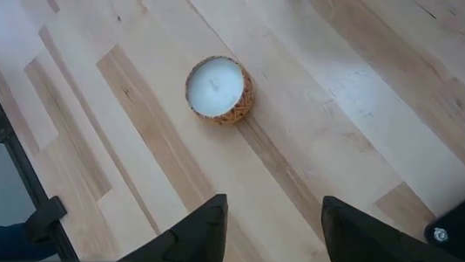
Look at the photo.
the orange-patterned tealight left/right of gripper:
left
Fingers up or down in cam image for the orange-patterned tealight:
up
